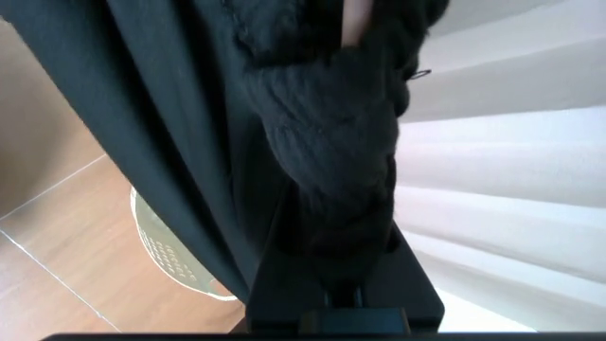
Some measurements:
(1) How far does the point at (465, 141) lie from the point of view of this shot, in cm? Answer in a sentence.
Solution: Along the camera's viewing axis, the point at (465, 141) is 59.9 centimetres out.
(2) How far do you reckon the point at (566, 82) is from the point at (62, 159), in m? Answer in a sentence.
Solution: Measured in 3D, the distance from the point at (566, 82) to the point at (62, 159) is 1.142 metres.
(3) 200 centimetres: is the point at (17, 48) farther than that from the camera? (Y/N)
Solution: N
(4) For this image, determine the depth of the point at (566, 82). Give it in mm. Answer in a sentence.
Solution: Measured from the camera, the point at (566, 82) is 413 millimetres away.
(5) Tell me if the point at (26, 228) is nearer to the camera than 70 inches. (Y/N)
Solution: Y
